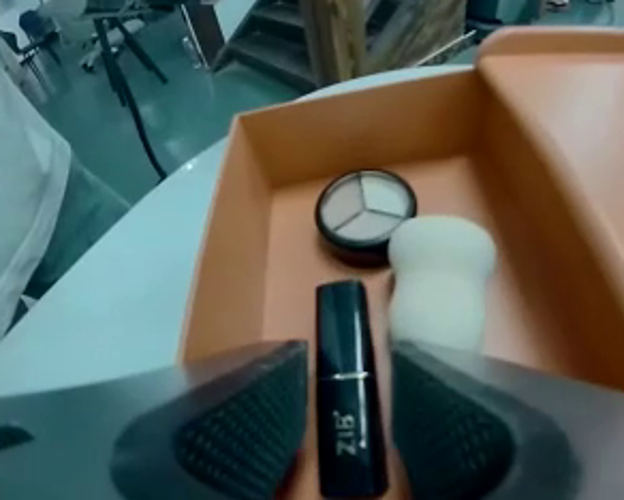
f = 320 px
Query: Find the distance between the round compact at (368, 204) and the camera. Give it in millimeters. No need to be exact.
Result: approximately 150 mm
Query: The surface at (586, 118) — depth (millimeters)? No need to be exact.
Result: approximately 87 mm
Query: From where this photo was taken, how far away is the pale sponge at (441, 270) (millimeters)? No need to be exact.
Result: approximately 101 mm
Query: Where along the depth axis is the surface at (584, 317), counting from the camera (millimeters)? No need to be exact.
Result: approximately 83 mm
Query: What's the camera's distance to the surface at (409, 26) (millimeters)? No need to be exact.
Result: approximately 1213 mm
